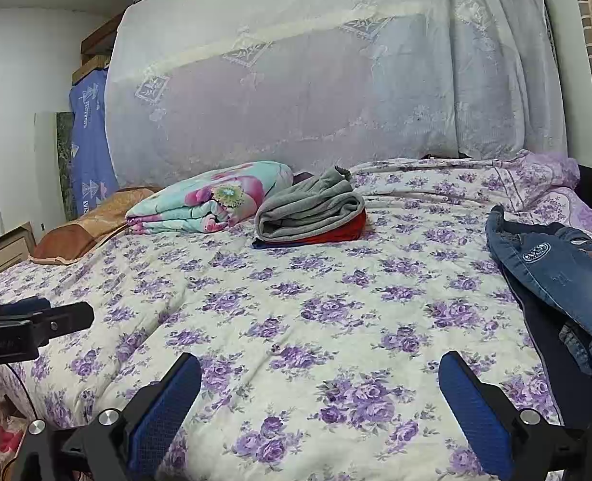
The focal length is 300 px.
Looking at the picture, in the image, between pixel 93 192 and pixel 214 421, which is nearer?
pixel 214 421

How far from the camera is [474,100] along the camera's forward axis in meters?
0.749

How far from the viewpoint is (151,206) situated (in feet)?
2.768

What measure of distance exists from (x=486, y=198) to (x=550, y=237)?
41.2cm

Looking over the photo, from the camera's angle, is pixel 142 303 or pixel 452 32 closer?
pixel 142 303

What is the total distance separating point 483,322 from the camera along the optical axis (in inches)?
11.37

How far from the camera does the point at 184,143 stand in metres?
1.143

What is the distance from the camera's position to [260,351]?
0.993ft

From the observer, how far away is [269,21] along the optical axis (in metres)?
0.910

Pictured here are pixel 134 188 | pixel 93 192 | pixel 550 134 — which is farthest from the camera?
pixel 93 192

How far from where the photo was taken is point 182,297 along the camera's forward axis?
0.447 meters

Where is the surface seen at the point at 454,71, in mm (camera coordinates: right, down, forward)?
(491, -566, 746)

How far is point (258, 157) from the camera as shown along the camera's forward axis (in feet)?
3.604

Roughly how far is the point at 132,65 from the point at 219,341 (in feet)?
4.587

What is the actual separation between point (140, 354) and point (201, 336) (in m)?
0.086

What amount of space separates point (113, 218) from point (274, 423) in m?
0.959

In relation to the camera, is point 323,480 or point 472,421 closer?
point 472,421

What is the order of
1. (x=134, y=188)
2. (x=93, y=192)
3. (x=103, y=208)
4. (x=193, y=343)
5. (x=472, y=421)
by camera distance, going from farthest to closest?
(x=93, y=192) > (x=134, y=188) > (x=103, y=208) > (x=193, y=343) > (x=472, y=421)

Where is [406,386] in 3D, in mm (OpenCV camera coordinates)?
(96, 127, 225)

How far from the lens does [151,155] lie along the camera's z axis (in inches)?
47.03

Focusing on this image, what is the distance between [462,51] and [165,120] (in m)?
1.156

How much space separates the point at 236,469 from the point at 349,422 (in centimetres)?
9.7

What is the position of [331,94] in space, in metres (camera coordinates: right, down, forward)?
(0.113, -0.508, 0.934)
